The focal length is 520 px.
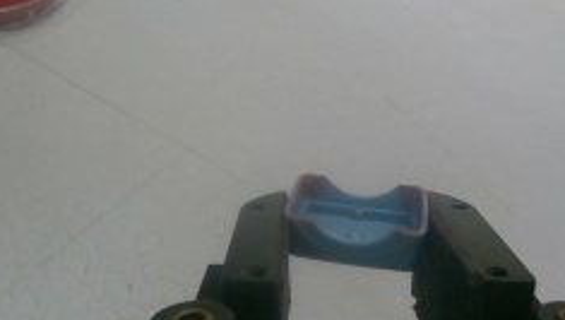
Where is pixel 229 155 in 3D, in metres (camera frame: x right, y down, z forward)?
(-0.020, -0.002, 0.204)

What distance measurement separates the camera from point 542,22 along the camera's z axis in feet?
1.083

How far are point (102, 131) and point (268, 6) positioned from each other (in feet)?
0.433

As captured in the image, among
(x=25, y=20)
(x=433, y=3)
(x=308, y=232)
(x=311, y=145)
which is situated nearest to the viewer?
(x=308, y=232)

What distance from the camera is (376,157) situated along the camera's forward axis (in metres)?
0.214

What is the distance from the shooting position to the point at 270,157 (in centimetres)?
20.6

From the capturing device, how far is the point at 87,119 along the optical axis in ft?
0.685

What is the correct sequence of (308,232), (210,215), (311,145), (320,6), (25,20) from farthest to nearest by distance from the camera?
(320,6) > (25,20) > (311,145) > (210,215) > (308,232)

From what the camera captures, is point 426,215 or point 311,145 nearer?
point 426,215

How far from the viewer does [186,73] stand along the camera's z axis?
9.43 inches

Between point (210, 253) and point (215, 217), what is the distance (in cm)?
1.6

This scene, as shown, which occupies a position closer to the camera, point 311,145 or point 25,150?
point 25,150

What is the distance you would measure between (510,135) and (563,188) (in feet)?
0.116

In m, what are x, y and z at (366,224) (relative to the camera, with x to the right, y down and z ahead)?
(0.014, 0.011, 0.084)

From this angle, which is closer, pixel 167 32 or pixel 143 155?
pixel 143 155

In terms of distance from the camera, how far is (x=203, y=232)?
17.4 cm

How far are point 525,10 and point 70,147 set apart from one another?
0.289 metres

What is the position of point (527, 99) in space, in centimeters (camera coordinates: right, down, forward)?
(12.4, -3.0, 26.1)

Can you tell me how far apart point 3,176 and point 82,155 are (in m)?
0.027

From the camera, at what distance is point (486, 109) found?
0.250m

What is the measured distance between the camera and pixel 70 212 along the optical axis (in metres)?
0.174

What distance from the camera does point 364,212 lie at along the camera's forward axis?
0.084 m
